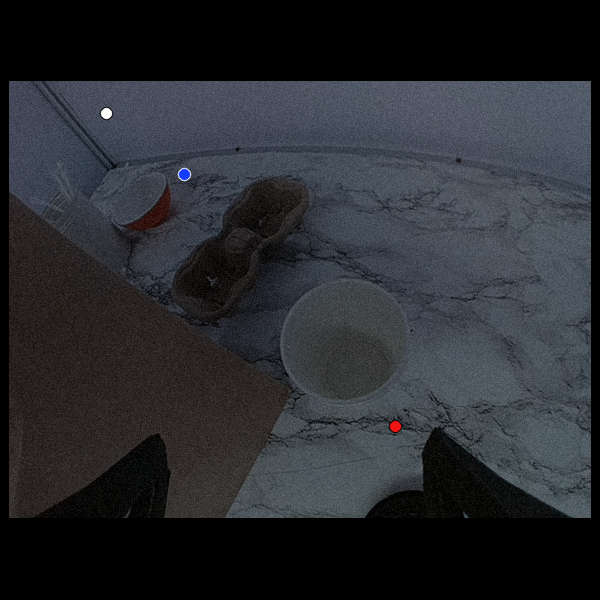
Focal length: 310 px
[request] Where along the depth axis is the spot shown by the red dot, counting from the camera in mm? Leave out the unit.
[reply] 280
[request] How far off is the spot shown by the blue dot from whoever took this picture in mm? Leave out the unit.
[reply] 566
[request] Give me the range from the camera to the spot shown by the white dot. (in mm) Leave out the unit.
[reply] 564
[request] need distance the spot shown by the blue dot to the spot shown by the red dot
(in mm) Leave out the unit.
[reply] 564
